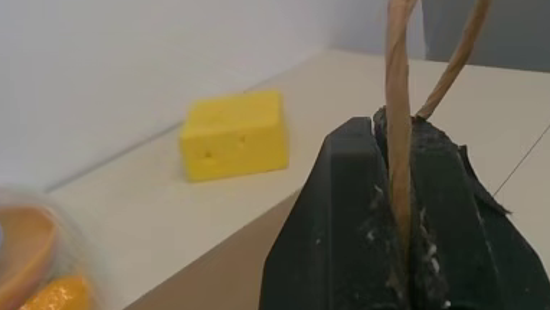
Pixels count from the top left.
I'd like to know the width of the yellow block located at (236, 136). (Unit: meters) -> Approx. 0.103 meters
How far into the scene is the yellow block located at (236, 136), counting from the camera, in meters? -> Approx. 0.541 meters
